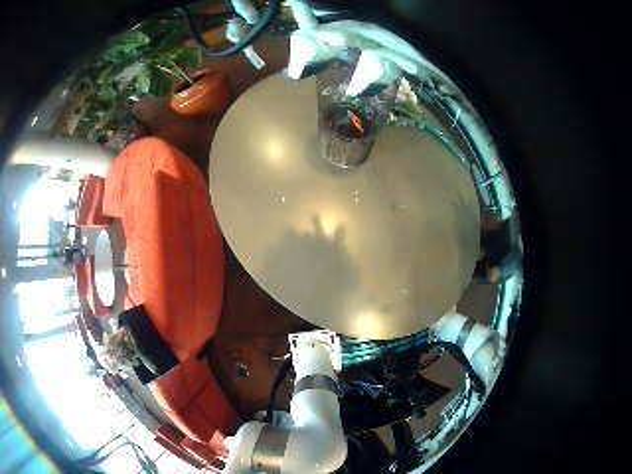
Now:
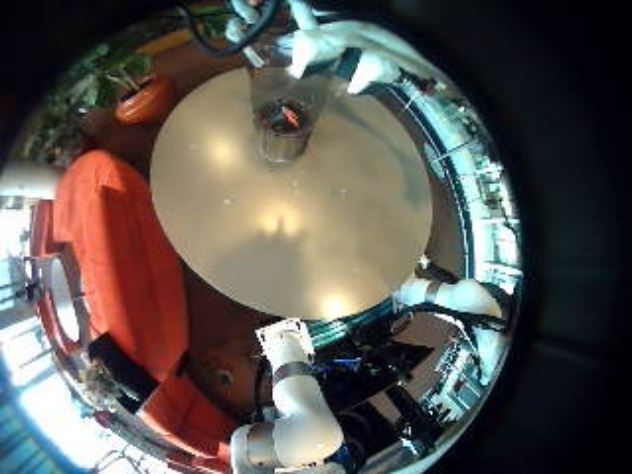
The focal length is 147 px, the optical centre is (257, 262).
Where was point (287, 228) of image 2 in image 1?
[340, 235]
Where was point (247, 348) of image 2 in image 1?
[272, 348]
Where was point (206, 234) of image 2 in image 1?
[258, 229]
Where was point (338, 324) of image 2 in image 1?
[371, 346]
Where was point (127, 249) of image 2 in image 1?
[176, 233]
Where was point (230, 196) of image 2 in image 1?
[286, 194]
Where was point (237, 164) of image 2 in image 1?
[298, 164]
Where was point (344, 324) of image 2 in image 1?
[377, 348]
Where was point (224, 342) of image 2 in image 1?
[250, 337]
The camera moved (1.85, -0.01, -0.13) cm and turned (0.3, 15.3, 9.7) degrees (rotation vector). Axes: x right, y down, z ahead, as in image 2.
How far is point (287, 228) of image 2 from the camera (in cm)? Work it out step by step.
Match in image 1: (340, 235)
Lens distortion: too large to triangulate
Depth by eye ~ 30.3 cm
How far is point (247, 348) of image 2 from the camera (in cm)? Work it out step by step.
Match in image 1: (272, 348)
Lens distortion: too large to triangulate
Depth by eye ~ 109.7 cm
